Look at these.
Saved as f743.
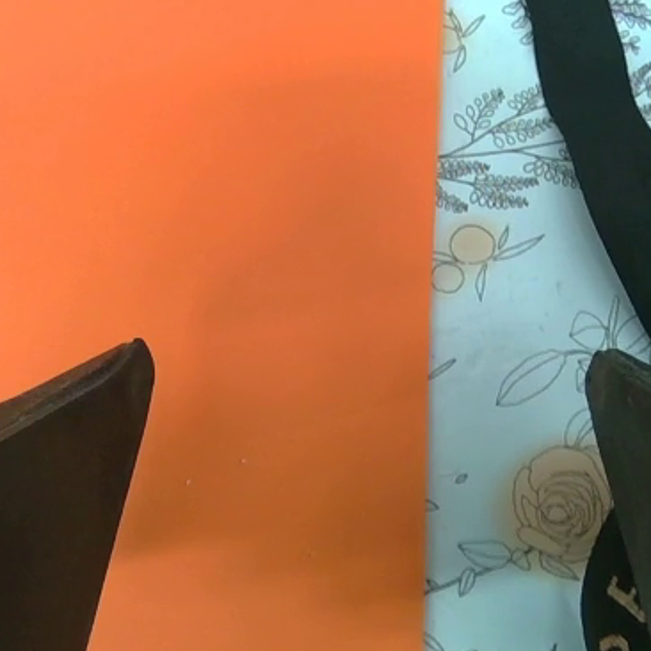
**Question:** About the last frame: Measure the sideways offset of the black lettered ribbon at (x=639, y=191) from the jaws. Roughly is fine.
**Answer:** 7 cm right

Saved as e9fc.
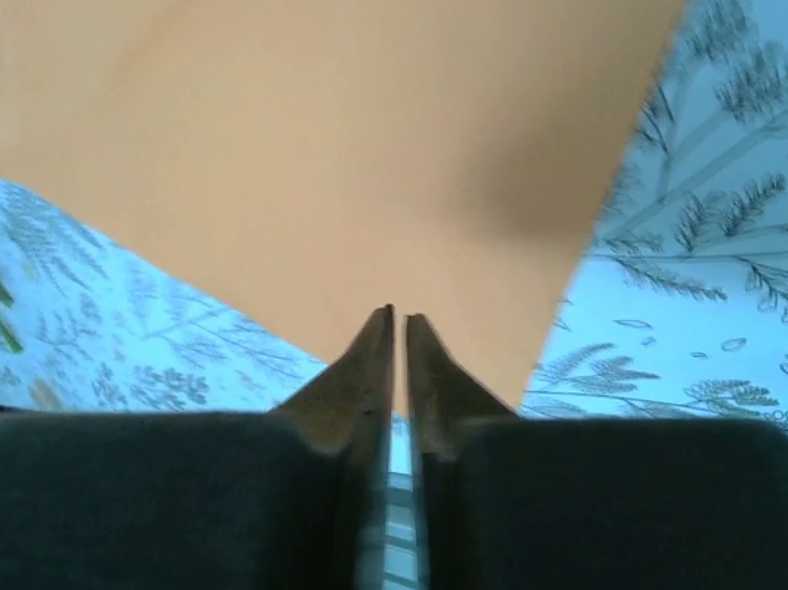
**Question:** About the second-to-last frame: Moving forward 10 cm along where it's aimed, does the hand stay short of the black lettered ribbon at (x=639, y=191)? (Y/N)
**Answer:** N

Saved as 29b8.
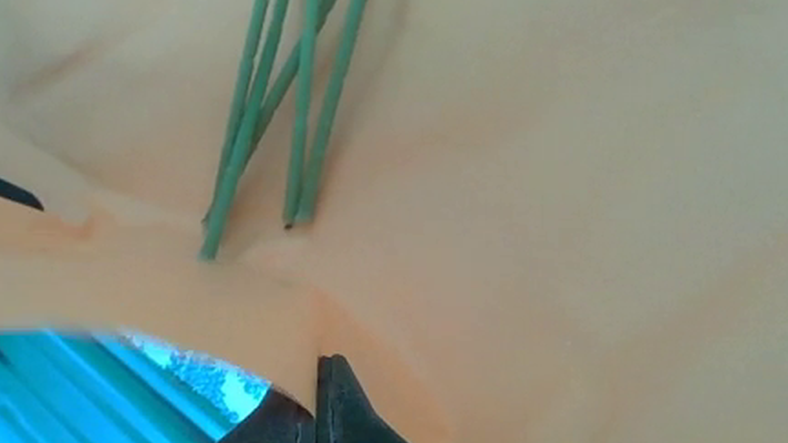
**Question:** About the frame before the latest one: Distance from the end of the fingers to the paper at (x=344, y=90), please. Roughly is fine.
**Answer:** 7 cm

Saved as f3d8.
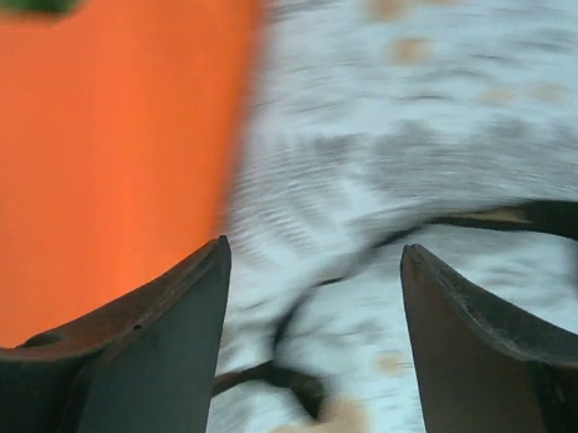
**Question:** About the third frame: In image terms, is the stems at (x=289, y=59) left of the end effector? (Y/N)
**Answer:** Y

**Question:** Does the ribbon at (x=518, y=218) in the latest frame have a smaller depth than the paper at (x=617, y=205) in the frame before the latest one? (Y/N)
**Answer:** N

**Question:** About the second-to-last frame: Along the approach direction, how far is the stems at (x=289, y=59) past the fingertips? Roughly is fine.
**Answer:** 16 cm

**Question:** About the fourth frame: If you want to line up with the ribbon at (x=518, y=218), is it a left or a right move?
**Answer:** right

